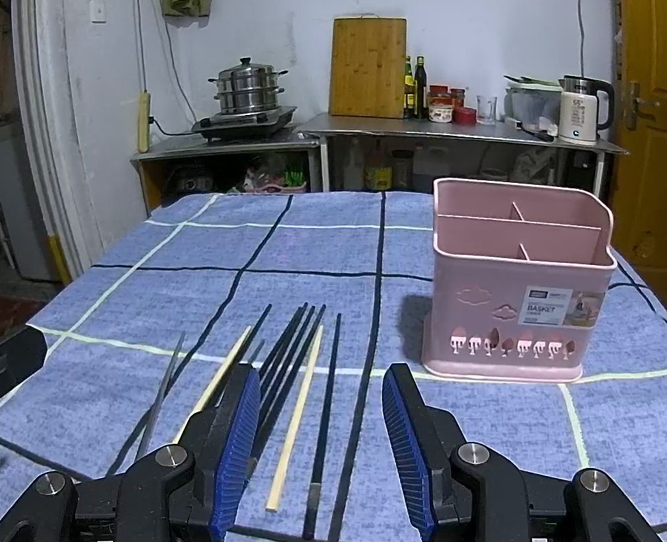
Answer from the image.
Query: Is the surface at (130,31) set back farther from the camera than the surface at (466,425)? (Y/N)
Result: Y
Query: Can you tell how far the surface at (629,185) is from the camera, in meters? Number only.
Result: 1.29
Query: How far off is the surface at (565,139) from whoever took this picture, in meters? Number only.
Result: 1.21
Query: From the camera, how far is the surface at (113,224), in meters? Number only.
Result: 1.37
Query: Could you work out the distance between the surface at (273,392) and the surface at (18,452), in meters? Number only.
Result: 0.23
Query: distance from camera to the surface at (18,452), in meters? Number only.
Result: 0.24
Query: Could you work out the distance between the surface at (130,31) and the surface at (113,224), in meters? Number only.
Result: 0.77
